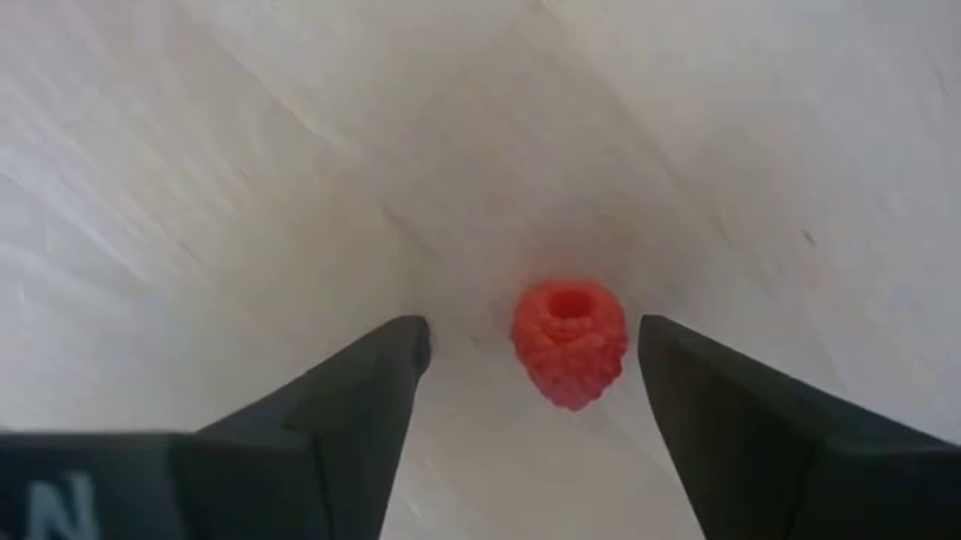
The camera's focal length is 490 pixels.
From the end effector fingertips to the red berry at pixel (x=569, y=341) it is 25 mm.
